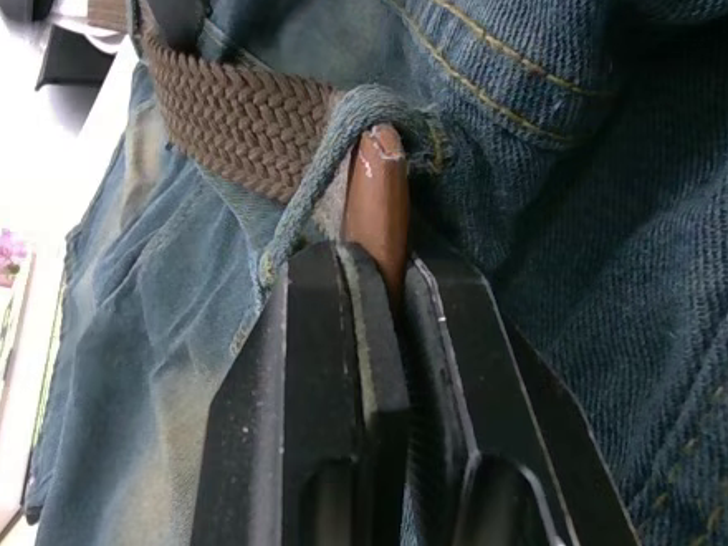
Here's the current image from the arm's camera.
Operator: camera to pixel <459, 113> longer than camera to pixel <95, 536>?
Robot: No.
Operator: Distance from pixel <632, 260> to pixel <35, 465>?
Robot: About 43.3 cm.
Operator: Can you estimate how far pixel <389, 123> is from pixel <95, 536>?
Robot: Somewhere around 28.8 cm.
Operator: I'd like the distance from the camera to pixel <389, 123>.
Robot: Depth: 9.1 cm.
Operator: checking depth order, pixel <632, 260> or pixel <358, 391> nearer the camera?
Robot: pixel <358, 391>
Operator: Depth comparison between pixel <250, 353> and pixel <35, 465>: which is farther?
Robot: pixel <35, 465>
